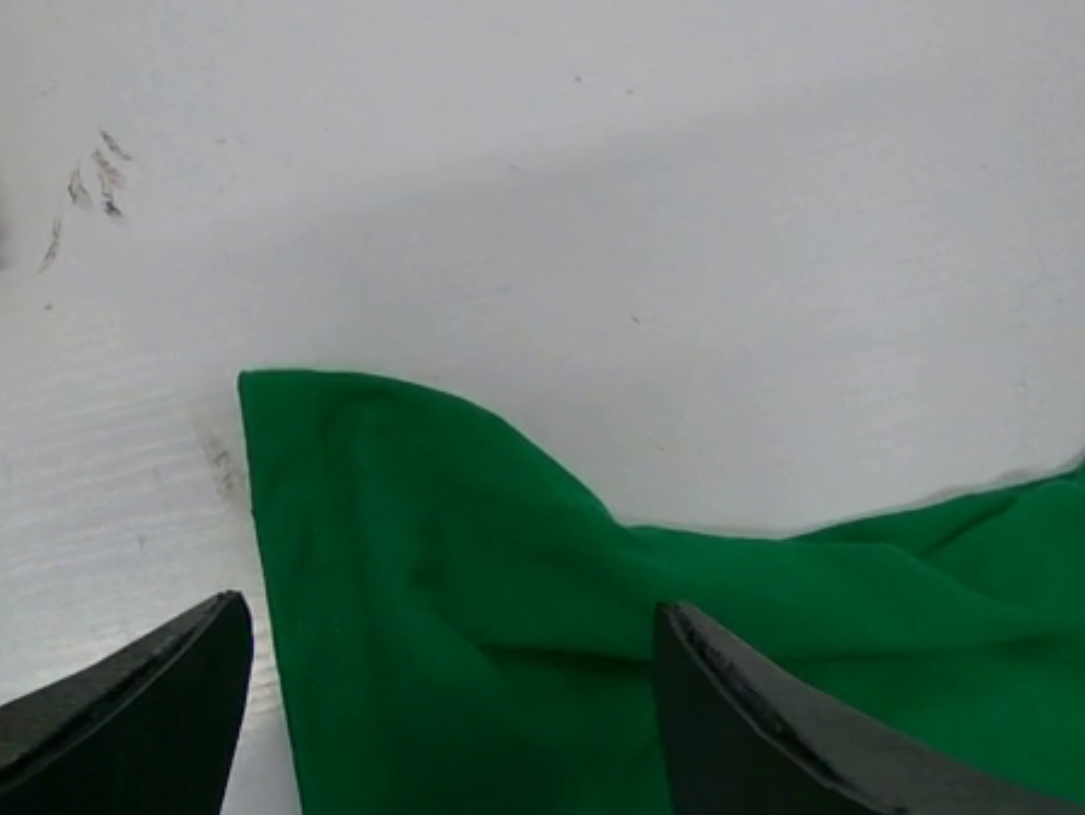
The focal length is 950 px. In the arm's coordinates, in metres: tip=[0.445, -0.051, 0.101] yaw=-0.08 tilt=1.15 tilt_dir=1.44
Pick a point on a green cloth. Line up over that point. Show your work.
Green cloth: pixel (1054, 627)
Going straight down, the gripper lands at: (422, 667)
Error right in the picture ≈ 0.167 m
Error up in the picture ≈ 0.014 m
Picture right, in the arm's axes = (cos(yaw), sin(yaw)) = (cos(-0.08), sin(-0.08)) = (0.997, -0.080)
Picture up, in the arm's axes = (-sin(yaw), cos(yaw)) = (0.080, 0.997)
Move = error right × picture right + error up × picture up = 0.167 × (0.997, -0.080) + 0.014 × (0.080, 0.997) = (0.168, 0.001) m
Goal = tip + move = (0.445, -0.051) + (0.168, 0.001) = (0.613, -0.050) m
Length of the move = √(0.168² + 0.001²) = 0.168 m
Already lined up (within 0.02 m)? 0.168 ≥ 0.02, so no
